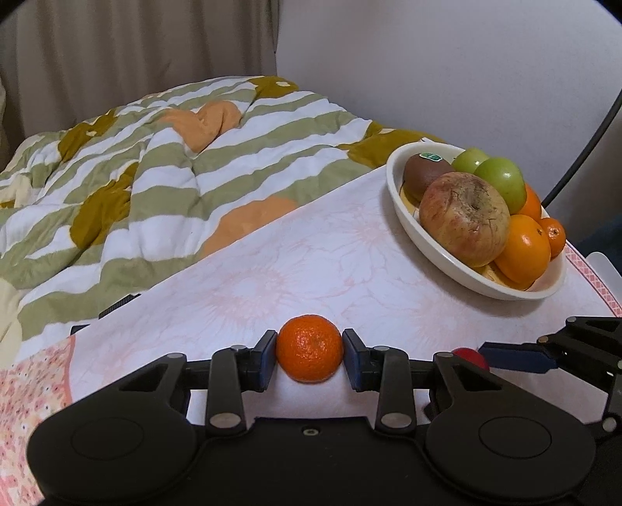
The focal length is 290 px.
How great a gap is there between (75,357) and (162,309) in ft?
0.26

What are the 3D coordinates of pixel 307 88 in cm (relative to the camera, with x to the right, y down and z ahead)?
(-1.8, -73.6, 100.0)

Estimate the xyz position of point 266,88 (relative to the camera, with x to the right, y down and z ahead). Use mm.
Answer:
(-149, -597, 802)

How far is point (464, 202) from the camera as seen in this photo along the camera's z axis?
173 mm

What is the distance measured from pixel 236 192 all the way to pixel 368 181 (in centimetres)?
31.0

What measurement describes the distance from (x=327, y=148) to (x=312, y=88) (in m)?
0.63

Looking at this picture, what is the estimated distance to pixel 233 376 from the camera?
0.281ft

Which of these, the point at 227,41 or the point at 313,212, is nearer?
the point at 313,212

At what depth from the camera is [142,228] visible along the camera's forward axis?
381mm

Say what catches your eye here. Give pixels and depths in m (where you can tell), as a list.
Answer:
- quilt [155, 175]: 0.455 m
- pale floral tabletop [271, 273]: 0.198 m
- black cable [593, 143]
- small mandarin [311, 348]: 0.135 m

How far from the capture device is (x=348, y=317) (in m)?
0.18

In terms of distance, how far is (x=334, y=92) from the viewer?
36.18 inches

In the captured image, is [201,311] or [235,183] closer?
[201,311]

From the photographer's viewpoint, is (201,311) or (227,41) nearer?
(201,311)

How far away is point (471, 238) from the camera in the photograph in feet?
0.55

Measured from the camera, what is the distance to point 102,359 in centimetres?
14.6

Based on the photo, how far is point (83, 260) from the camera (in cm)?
39.2

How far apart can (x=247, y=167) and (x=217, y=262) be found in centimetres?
42.2
